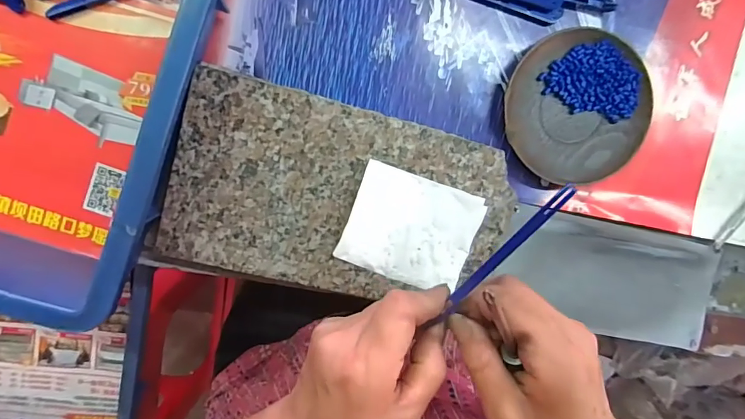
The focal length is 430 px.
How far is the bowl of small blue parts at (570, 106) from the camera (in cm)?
33.1
